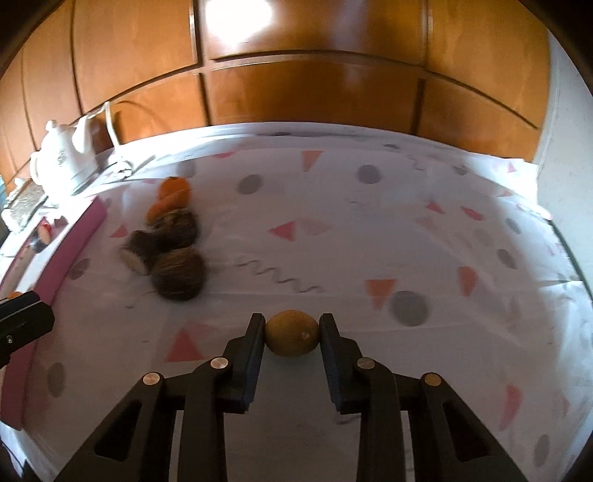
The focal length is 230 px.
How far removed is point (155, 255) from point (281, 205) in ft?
0.412

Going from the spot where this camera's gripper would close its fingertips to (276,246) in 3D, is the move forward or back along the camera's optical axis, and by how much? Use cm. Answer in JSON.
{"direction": "forward", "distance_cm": 5.4}

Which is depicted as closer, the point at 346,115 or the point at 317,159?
the point at 317,159

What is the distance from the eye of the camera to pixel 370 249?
178 millimetres

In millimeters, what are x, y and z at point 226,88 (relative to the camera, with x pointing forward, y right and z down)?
(309, -115, -301)

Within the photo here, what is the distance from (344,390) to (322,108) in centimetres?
40.2

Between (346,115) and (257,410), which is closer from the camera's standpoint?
(257,410)

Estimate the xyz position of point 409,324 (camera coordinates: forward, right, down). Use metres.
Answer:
(0.131, 0.078, 0.043)

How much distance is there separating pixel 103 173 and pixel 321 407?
0.552 meters

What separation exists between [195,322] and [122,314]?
6.5 centimetres

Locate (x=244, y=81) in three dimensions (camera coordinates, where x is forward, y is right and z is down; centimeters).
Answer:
(30.0, -8.1, -30.5)

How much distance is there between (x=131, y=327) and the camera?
0.416ft

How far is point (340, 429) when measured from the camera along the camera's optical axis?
0.300 feet

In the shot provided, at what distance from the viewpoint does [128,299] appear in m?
0.143

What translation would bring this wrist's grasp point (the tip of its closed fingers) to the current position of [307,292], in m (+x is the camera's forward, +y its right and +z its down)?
(0.023, 0.009, -0.014)

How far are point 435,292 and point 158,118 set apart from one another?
1.736 ft

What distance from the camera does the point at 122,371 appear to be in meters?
0.104

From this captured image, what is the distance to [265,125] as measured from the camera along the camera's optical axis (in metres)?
0.345

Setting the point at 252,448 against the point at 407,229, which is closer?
the point at 252,448

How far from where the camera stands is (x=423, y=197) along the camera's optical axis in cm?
22.9

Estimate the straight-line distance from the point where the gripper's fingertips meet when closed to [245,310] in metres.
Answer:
0.034

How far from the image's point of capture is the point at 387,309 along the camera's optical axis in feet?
0.460

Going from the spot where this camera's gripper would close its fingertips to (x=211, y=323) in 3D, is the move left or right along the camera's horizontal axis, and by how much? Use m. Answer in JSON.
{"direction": "left", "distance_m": 0.052}

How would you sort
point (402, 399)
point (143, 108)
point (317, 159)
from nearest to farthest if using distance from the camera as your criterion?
point (402, 399) < point (317, 159) < point (143, 108)

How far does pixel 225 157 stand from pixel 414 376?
28.8cm

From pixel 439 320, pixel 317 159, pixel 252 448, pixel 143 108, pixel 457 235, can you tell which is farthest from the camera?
pixel 143 108

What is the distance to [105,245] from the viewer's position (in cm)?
18.3
